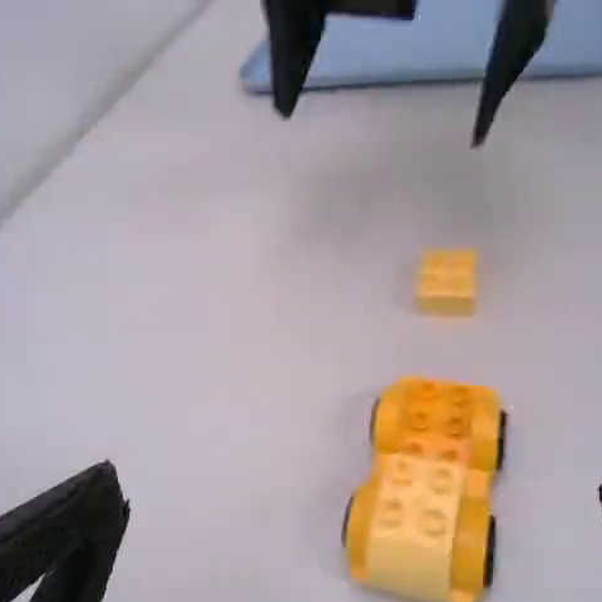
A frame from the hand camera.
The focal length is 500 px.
Question: In gripper-forward terms, how far away is the wheeled car from the tips, in millimeters? Roughly is fine. Return JSON.
Answer: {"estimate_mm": 74}

Question: Teleop check — nudging the hand 400 mm forward, would it still be short of the loose block? Return JSON.
Answer: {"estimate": false}

Question: Would the gripper have to move left or right to meet the loose block? Return JSON.
Answer: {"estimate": "right"}

Question: does the tool need to go right to center on the wheeled car
Return JSON.
Answer: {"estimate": true}

